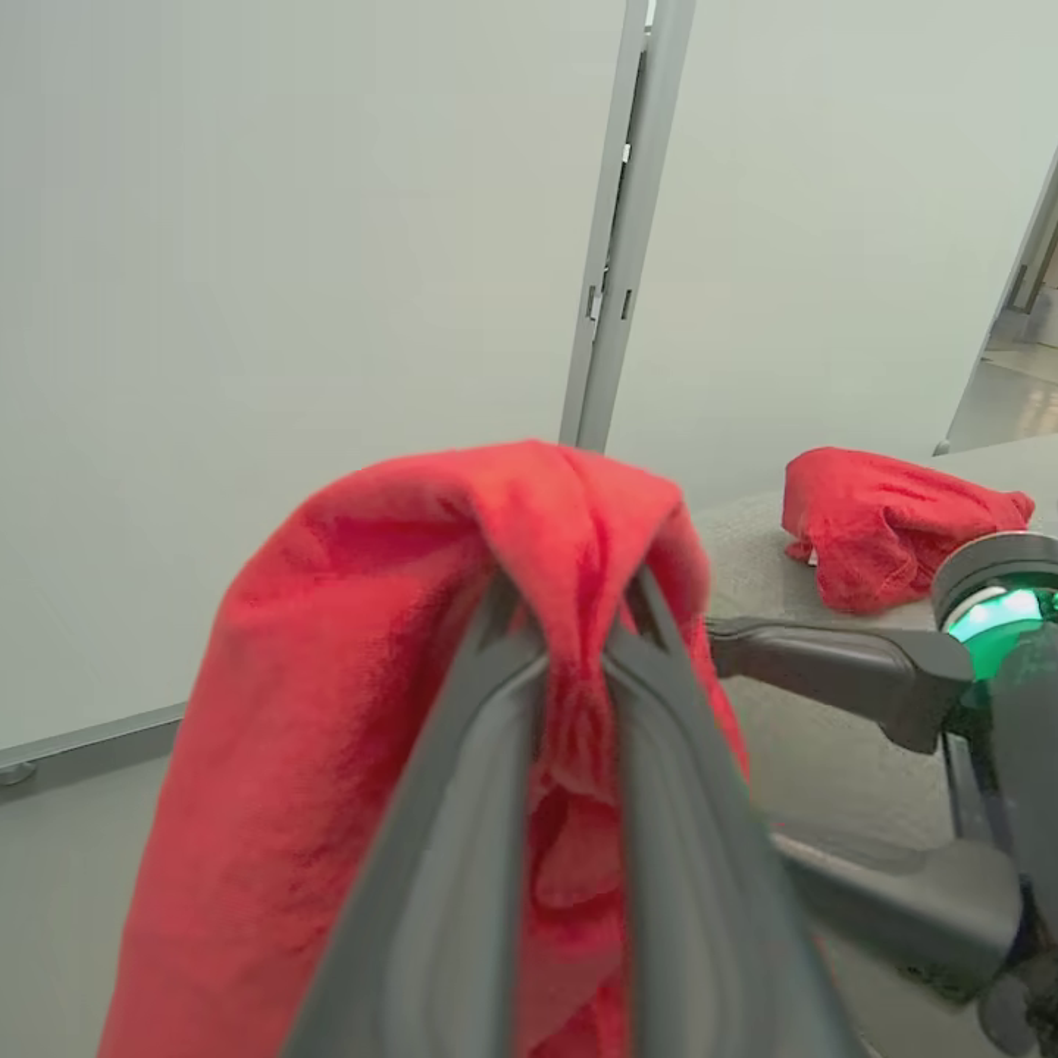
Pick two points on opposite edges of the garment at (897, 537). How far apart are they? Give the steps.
Real size ~ 11.2 cm
Edge pixels: (879, 609), (916, 464)
Size in pixels = sqrt((916 - 879)**2 + (609 - 464)**2) = 150 px
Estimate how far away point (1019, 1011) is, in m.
0.115
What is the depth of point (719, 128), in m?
0.804
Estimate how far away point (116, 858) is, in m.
0.618
